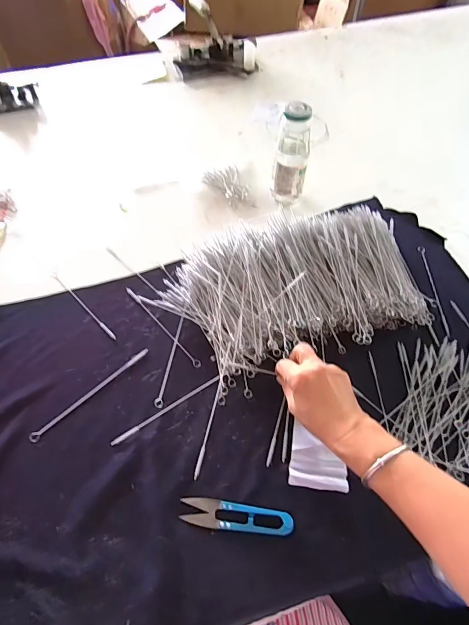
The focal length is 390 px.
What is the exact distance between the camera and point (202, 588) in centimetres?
37.9

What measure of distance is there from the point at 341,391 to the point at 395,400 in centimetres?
11.7

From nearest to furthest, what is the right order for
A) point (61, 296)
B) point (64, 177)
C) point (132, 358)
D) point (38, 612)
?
point (38, 612) → point (132, 358) → point (61, 296) → point (64, 177)

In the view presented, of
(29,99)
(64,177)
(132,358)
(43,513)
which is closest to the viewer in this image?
(43,513)

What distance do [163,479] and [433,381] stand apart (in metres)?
0.35

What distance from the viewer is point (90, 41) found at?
1.63 m

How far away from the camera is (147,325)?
54.6 cm

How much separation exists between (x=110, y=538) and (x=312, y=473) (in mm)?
226

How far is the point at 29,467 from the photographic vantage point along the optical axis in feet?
1.44

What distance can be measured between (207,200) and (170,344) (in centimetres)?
29.5

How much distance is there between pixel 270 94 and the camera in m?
0.90

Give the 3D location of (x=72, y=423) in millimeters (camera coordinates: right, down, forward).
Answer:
(-196, 134, 469)

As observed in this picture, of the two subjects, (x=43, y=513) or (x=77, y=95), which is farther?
(x=77, y=95)

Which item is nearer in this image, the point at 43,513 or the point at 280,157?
the point at 43,513

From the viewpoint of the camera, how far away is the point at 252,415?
480mm

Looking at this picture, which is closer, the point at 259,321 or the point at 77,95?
the point at 259,321

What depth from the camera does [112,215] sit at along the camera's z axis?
2.210ft

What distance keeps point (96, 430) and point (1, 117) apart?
739mm

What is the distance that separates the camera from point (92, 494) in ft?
1.39

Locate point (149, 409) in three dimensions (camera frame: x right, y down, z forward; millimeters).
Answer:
(-105, 120, 481)

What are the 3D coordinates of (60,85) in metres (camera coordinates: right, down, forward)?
(-0.386, -0.504, 0.865)

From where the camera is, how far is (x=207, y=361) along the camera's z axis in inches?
20.38

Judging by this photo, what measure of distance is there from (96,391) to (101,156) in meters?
0.52
